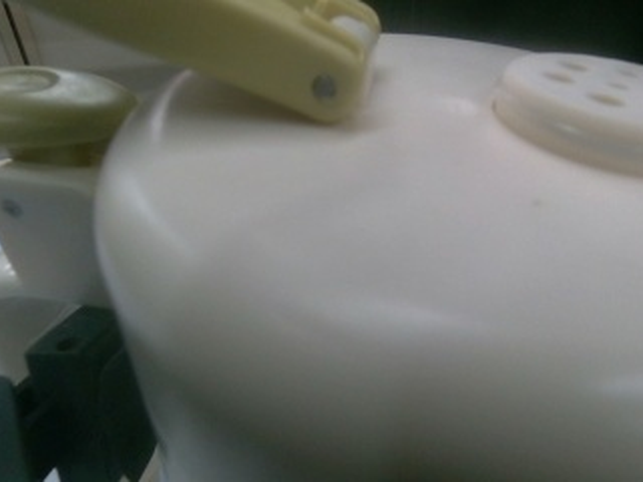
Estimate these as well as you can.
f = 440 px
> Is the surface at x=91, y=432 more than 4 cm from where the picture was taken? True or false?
true
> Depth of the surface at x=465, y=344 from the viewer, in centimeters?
4.4
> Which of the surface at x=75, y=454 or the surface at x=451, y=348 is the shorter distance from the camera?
surface at x=451, y=348
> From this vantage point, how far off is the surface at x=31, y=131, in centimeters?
7.3
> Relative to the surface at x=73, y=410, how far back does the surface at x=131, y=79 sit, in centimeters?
122.6
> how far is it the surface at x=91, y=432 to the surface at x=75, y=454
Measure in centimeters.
0.5
